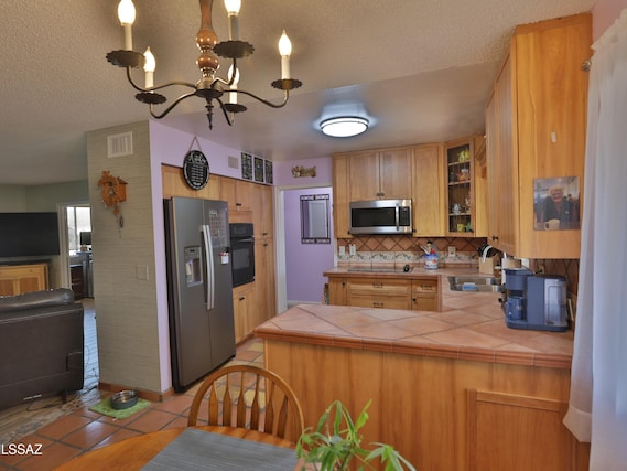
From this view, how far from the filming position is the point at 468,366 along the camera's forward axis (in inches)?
60.3

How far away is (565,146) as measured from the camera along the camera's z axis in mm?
1484

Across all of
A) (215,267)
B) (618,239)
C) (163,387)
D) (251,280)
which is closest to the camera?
(618,239)

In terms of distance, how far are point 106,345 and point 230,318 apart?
1150mm

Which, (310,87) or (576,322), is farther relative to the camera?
(310,87)

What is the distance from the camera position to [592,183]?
4.25ft

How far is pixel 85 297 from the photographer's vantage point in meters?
7.22

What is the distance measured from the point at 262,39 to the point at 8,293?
6868 millimetres

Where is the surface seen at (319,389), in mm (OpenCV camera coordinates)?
(24, 759, 1747)

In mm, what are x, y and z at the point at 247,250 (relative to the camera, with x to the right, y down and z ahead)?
(-795, 184, 4200)

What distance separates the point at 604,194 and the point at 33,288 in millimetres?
7884

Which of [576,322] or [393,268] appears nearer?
[576,322]

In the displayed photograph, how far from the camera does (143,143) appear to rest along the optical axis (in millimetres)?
2795

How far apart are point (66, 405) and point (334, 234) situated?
3.18 metres

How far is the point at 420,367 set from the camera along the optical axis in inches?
62.4

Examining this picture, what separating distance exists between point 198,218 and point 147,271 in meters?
0.65

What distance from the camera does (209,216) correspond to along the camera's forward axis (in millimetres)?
3352

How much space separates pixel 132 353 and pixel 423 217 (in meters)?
3.28

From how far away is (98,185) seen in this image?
293 cm

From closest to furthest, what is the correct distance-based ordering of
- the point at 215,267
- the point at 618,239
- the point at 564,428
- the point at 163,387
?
the point at 618,239
the point at 564,428
the point at 163,387
the point at 215,267

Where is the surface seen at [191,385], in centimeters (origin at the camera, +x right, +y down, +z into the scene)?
(-109, 134, 311)

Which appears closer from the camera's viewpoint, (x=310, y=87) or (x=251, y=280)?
(x=310, y=87)

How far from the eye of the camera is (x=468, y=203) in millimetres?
3881
